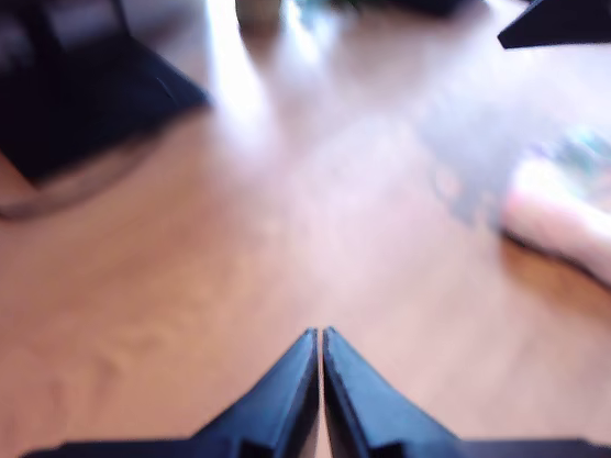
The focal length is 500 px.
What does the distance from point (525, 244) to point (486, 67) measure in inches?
10.35

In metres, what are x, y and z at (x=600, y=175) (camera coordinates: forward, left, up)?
(0.431, -0.253, 0.046)

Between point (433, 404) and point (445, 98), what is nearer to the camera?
point (433, 404)

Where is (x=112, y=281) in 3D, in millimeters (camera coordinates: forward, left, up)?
(335, 130, -36)

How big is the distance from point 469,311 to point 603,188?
0.184 m

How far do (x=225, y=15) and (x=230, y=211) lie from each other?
1.109ft

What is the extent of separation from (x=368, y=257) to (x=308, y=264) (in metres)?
0.045

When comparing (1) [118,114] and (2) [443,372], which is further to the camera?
(1) [118,114]

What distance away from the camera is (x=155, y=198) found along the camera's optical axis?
0.393 m

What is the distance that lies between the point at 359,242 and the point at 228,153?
0.483 feet

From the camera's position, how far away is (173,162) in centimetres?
42.3

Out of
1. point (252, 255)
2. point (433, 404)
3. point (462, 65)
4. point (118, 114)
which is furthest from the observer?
point (462, 65)

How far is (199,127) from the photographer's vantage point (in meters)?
0.458

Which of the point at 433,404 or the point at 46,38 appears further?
the point at 46,38

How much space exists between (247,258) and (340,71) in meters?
0.275

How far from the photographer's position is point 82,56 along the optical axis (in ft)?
1.680

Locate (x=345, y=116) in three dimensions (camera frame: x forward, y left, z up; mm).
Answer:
(482, -39, 108)

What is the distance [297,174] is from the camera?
0.422 m

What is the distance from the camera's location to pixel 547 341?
32.1 cm

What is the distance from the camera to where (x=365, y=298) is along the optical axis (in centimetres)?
33.7

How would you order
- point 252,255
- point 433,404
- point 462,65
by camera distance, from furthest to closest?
point 462,65 → point 252,255 → point 433,404

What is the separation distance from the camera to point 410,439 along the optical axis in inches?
3.06

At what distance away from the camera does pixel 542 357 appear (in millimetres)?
313
